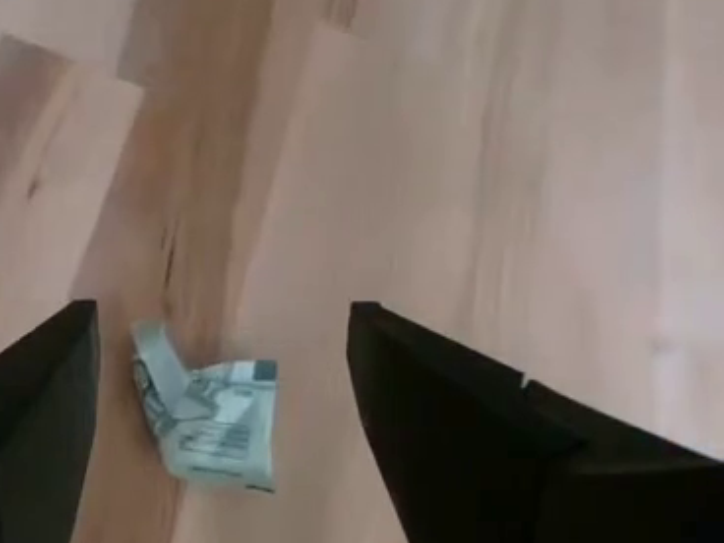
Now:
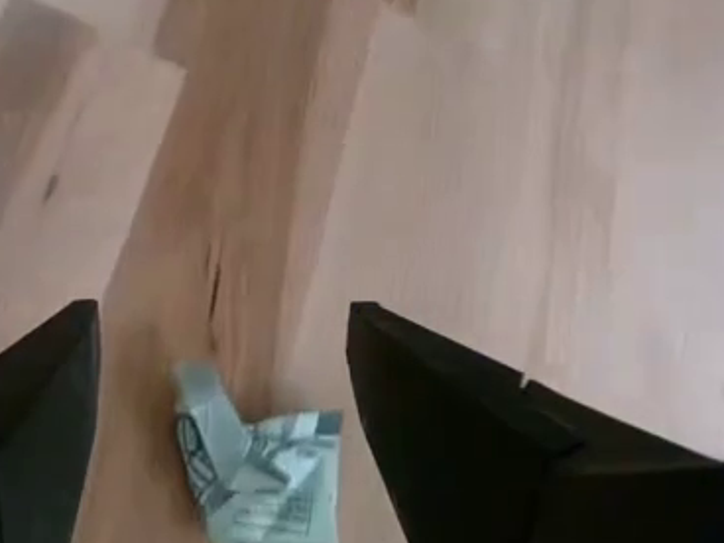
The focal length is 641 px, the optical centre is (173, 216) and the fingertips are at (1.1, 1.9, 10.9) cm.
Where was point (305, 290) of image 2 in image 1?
[248, 262]
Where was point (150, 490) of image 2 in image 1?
[115, 423]
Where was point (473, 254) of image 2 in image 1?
[406, 230]
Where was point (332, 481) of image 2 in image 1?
[267, 416]
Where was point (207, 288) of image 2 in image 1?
[163, 263]
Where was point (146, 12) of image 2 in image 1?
[111, 43]
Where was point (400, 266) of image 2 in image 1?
[336, 241]
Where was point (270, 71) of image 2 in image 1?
[218, 85]
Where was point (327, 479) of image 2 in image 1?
[263, 414]
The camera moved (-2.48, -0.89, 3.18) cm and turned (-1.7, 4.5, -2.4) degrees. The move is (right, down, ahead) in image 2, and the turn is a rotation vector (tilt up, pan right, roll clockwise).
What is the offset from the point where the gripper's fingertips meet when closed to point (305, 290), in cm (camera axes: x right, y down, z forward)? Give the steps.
In image 1: (248, 262)
Lens distortion: small
Corrected for the turn = (248, 262) rotated by (1.7, -4.5, 2.4) degrees = (196, 245)
Shift in x = 196 − 305 = -109 px
Pixels from centre = 196 − 173 = 23 px
Depth = (focal length × move right − pixels from centre × move ahead) ÷ shift = (641 × (-2.48) − 23 × 3.18) ÷ (-109) = (-1589.68 − 73.14) ÷ (-109) = -1662.82 ÷ (-109) = 15.3 cm
Right of the camera = (x − centre x) × depth ÷ focal length = (305 − 173) × 15.3 ÷ 641 = 3.2 cm
Down from the camera = (y − centre y) × depth ÷ focal length = (290 − 216) × 15.3 ÷ 641 = 1.8 cm
From the fingertips = (right, down, depth) − fingertips = (3.2, 1.8, 15.3) − (1.1, 1.9, 10.9) = (2.1, -0.1, 4.4) cm
Between the fingers? no
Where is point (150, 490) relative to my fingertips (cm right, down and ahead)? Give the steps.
In image 1: (115, 423)
Lens distortion: small
Corrected for the turn = (115, 423) rotated by (1.7, -4.5, 2.4) degrees = (56, 401)
Shift in x = 56 − 150 = -94 px
Pixels from centre = 56 − 173 = -117 px
Depth = (focal length × move right − pixels from centre × move ahead) ÷ shift = (641 × (-2.48) − (-117) × 3.18) ÷ (-94) = (-1589.68 − (-372.06)) ÷ (-94) = -1217.62 ÷ (-94) = 13.0 cm
Right of the camera = (x − centre x) × depth ÷ focal length = (150 − 173) × 13.0 ÷ 641 = -0.5 cm
Down from the camera = (y − centre y) × depth ÷ focal length = (490 − 216) × 13.0 ÷ 641 = 5.6 cm
From the fingertips = (right, down, depth) − fingertips = (-0.5, 5.6, 13.0) − (1.1, 1.9, 10.9) = (-1.6, 3.7, 2.1) cm
Between the fingers? no
